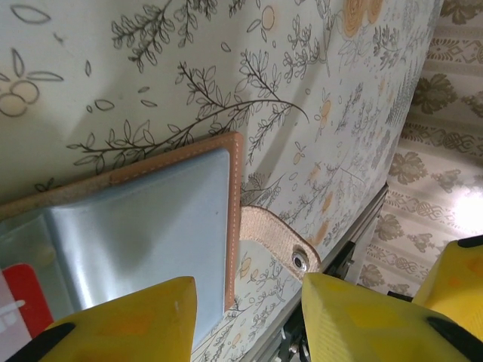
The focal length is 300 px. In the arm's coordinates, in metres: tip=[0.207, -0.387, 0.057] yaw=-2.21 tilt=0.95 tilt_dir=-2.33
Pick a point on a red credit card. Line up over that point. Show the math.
Red credit card: pixel (20, 277)
Where the gripper would land: (184, 251)
Error right in the image ≈ -0.044 m
Error up in the image ≈ 0.026 m (measured in the arm's xy plane; from this camera angle, the point appears below the landing spot)
Image right, in the arm's axes = (cos(yaw), sin(yaw)) = (cos(-2.21), sin(-2.21)) = (-0.597, -0.803)
Image up, in the arm's axes = (-sin(yaw), cos(yaw)) = (0.803, -0.597)
Move = error right · image right + error up · image up = -0.044 · (-0.597, -0.803) + 0.026 · (0.803, -0.597) = (0.047, 0.020) m
Target = tip + move = (0.207, -0.387) + (0.047, 0.020) = (0.254, -0.367) m
Distance to move = √(0.047² + 0.020²) = 0.051 m
Lined up already (within 0.02 m)? 0.051 ≥ 0.02, so no
